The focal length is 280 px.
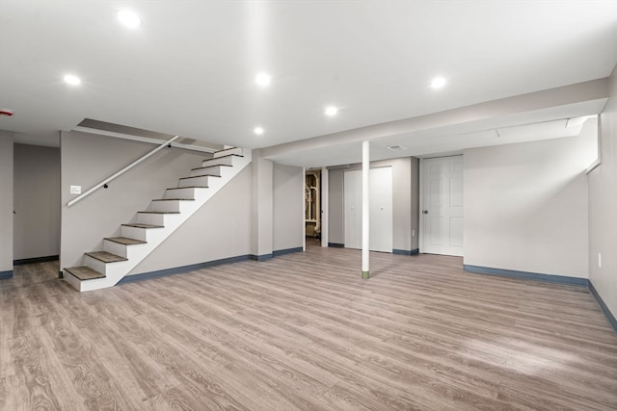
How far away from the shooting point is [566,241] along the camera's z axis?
163 inches

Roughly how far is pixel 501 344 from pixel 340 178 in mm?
5892

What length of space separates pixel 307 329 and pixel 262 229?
11.7 ft

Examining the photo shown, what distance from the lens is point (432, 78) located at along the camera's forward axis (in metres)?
2.67

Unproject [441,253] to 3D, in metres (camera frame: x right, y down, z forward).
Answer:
(3.08, 1.12, 6.57)

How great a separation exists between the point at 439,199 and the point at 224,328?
5.60 m

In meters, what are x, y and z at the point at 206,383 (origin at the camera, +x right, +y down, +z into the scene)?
(-0.65, 1.15, 1.82)

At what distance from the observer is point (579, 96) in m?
2.79

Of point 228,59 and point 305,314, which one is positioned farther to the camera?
point 305,314

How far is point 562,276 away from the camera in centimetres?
418

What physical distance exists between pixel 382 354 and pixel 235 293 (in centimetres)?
220

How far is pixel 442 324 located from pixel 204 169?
503 centimetres

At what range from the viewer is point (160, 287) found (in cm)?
403

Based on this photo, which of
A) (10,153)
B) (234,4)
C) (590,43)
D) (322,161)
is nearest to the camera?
(234,4)

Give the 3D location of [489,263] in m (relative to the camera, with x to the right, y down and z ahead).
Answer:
(3.07, 0.98, 4.81)

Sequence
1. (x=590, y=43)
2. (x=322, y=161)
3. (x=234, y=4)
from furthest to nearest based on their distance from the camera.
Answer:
(x=322, y=161), (x=590, y=43), (x=234, y=4)

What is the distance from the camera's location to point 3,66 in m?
2.40

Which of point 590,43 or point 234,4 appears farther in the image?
point 590,43

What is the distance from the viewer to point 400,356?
2.14m

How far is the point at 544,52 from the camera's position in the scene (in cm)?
223

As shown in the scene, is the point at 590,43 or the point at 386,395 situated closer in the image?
the point at 386,395

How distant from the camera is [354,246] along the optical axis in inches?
299

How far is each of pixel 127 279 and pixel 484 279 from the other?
5471 mm
